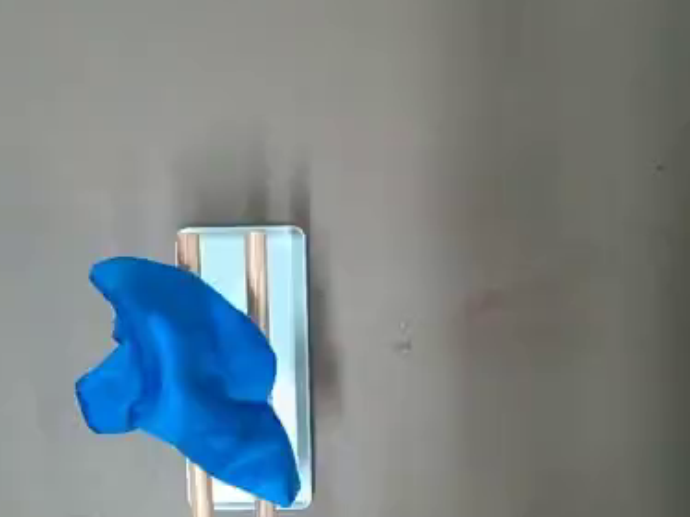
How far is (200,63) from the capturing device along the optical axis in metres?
0.587

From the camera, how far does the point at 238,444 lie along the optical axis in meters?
0.447

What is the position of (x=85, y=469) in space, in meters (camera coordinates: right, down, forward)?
(-0.224, 0.183, 0.611)

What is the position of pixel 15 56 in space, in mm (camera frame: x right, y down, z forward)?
(-265, -162, 590)

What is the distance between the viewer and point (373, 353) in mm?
599

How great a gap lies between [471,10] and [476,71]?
0.048 meters

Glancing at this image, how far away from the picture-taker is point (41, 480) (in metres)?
0.612

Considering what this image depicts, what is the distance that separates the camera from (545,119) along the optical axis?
58.4 centimetres

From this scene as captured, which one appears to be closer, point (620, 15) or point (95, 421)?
point (95, 421)

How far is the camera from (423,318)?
1.955 ft

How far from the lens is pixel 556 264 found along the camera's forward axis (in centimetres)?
59.1

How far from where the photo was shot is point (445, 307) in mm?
595

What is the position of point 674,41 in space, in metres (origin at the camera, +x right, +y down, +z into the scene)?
(0.264, -0.173, 0.578)

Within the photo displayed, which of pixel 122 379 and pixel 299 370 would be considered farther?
pixel 299 370

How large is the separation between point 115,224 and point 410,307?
254mm

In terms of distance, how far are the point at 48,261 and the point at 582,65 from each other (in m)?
0.465

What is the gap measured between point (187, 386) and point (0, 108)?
1.053ft

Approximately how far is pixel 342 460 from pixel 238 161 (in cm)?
26.6

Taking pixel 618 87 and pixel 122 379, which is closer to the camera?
pixel 122 379

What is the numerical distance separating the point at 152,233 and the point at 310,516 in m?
0.277

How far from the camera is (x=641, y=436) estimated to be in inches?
23.58
